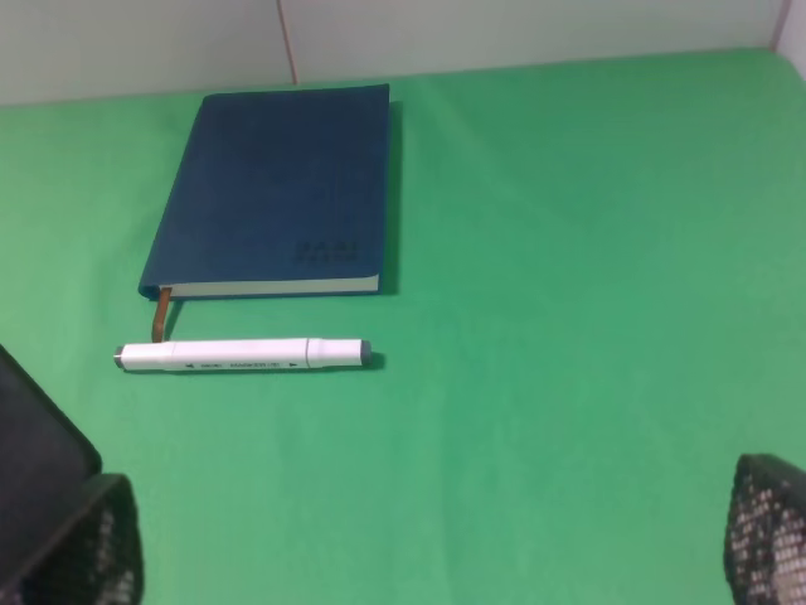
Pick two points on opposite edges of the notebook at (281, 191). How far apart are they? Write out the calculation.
Real size ≈ 15.7 cm
Edge pixels: (170, 195), (385, 188)
Size in the image = √((385 − 170)² + (195 − 188)²) = 215 px
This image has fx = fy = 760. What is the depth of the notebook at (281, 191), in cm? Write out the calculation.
Distance = focal length × real size / size in the image = 760 × 15.7 / 215 = 55.5 cm
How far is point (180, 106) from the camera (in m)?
0.661
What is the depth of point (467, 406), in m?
0.430
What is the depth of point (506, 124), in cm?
60.9
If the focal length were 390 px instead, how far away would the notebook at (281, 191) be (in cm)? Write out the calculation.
Distance = focal length × real size / size in the image = 390 × 15.7 / 215 = 28.5 cm
